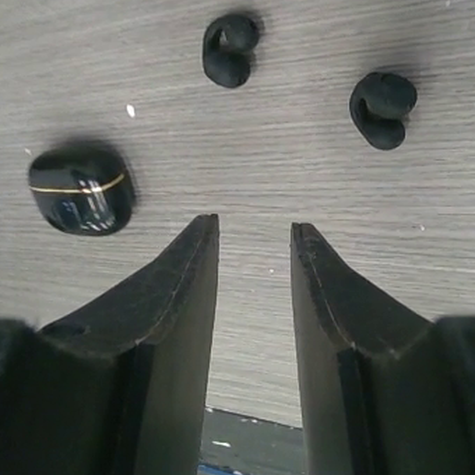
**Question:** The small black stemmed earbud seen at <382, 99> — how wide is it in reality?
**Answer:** About 0.020 m.

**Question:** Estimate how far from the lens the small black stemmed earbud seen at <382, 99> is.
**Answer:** Depth: 0.176 m.

